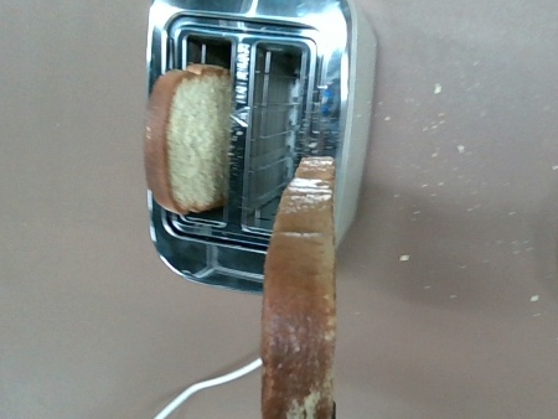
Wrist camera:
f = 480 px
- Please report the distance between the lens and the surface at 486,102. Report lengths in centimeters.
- Approximately 47.3 centimeters.
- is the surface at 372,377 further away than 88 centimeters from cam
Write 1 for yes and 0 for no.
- 0
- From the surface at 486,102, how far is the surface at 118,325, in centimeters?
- My estimate is 53.8 centimeters.
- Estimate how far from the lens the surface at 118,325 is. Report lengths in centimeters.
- Looks like 66.5 centimeters.
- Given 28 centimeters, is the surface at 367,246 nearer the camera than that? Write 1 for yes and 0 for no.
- 0
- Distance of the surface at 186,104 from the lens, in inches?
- Roughly 13.4 inches from the viewpoint.
